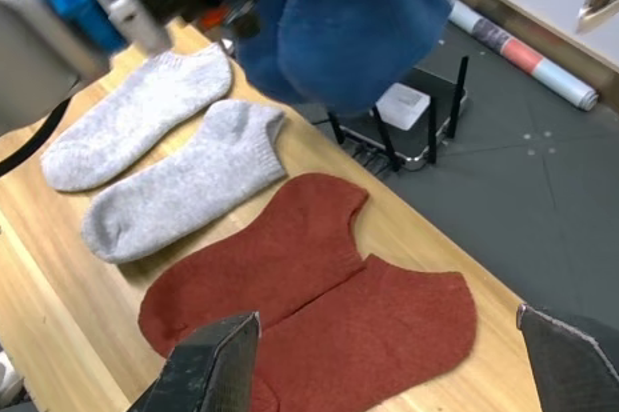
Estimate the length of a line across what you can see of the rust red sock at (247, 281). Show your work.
Actual size ≈ 19.0 cm
Edges: (155, 349), (366, 194)
Apparent size = √((366 − 155)² + (349 − 194)²) = 262 px
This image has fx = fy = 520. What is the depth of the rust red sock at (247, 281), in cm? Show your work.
Distance from the camera = focal length × actual size / apparent size = 520 × 19.0 / 262 = 37.7 cm
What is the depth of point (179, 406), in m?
0.070
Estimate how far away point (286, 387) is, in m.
0.348
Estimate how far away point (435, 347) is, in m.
0.345
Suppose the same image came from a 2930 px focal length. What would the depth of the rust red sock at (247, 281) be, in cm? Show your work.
Distance from the camera = focal length × actual size / apparent size = 2930 × 19.0 / 262 = 212.5 cm
